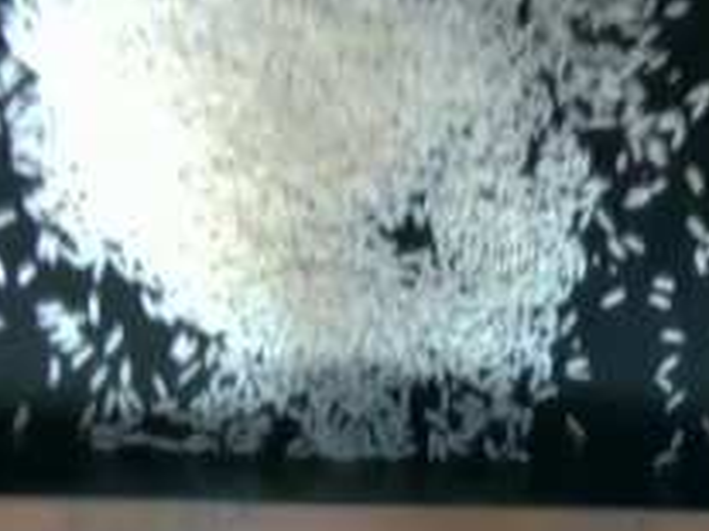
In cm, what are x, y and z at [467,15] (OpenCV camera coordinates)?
(2.9, -6.2, 28.8)

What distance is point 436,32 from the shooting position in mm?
287

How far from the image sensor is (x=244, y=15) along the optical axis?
28.9 cm

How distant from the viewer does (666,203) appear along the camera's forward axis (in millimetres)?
280

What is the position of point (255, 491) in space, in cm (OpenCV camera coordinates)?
(-2.0, 4.8, 24.6)

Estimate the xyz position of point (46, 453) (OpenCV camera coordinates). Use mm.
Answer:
(-68, 44, 278)

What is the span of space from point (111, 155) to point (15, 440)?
6.9 cm

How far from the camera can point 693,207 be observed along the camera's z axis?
27.9 centimetres

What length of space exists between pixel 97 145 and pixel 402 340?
83mm

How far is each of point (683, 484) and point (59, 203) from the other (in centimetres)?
16.2

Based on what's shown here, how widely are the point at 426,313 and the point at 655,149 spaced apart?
72 mm

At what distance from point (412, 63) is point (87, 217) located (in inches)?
3.31

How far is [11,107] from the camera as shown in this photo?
289 millimetres

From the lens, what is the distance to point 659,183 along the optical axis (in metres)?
0.28

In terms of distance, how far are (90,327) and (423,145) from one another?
0.290 ft

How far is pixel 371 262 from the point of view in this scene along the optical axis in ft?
0.92

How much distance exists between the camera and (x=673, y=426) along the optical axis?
0.27 metres

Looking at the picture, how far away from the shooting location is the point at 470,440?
0.27 meters
